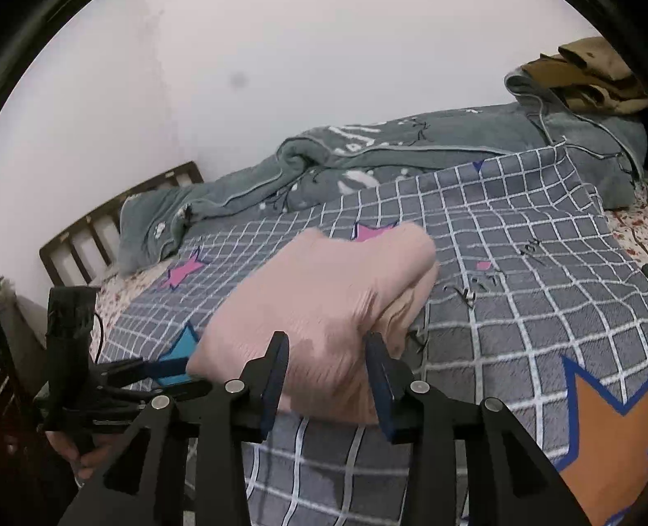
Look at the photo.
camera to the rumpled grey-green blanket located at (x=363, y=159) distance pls 0.530m
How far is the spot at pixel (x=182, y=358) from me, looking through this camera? 0.227m
